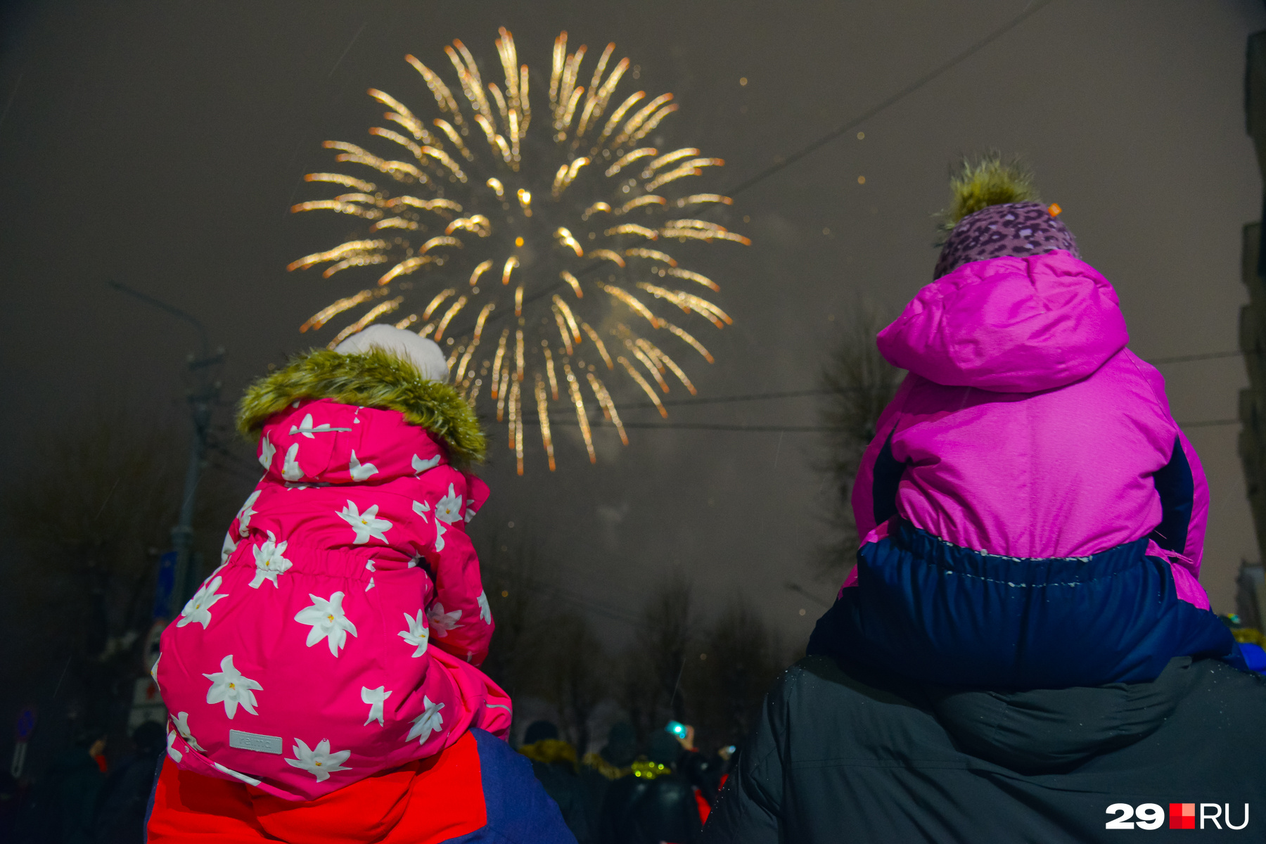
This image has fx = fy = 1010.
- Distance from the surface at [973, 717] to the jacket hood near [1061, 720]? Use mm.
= 87
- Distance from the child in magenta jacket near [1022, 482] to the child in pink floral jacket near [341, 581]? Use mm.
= 875
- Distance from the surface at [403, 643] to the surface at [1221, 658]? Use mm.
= 990
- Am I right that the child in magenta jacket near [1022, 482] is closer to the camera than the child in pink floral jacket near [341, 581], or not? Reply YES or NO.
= YES.
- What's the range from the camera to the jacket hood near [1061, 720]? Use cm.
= 104.5
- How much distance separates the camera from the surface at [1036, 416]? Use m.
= 1.118
